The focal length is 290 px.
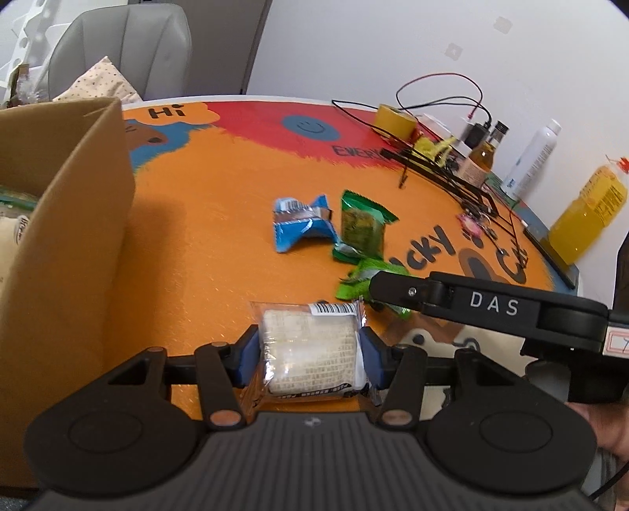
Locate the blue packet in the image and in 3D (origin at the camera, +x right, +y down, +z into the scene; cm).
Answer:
(303,228), at (-0.6, -2.7, 23.2)

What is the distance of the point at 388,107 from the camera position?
1.663 ft

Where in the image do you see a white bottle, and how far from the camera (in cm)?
(531, 161), 52.0 cm

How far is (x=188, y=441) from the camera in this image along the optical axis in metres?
0.049

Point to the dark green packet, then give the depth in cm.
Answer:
(362, 228), 23.7 cm

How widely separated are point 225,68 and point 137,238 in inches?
76.35

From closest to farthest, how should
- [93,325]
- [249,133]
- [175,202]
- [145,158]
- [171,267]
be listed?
[93,325] → [171,267] → [175,202] → [145,158] → [249,133]

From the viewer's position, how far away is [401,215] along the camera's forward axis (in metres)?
0.336

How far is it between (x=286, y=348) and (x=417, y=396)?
0.078 metres

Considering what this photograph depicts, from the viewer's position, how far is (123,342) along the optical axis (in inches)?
5.84

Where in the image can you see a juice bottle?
(586,216)

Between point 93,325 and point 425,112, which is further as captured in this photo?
point 425,112

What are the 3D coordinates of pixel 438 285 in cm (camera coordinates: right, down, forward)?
(5.8, 1.0, 12.6)

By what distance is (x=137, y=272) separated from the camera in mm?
182

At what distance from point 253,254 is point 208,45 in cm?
188.6

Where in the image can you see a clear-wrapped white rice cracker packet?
(311, 350)

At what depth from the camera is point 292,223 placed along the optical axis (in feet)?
0.765

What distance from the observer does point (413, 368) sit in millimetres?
84

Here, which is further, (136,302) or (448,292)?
(136,302)

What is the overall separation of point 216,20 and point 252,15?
238 millimetres

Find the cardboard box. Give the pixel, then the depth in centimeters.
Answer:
[67, 244], 9.2 centimeters

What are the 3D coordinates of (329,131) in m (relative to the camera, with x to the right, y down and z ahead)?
(0.029, -0.215, 0.443)

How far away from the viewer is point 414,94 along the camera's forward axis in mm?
848
